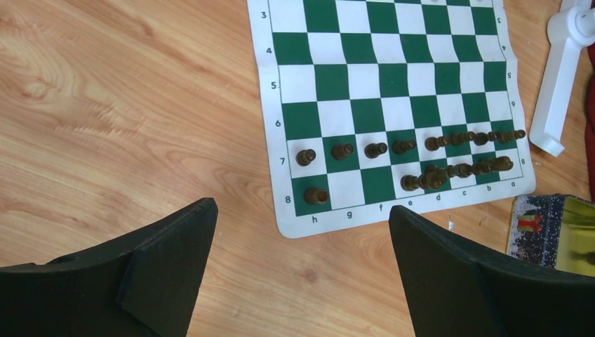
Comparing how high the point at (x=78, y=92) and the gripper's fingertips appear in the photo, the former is higher.
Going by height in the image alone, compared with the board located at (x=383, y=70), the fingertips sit lower.
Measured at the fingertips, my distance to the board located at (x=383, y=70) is 24.1 cm.
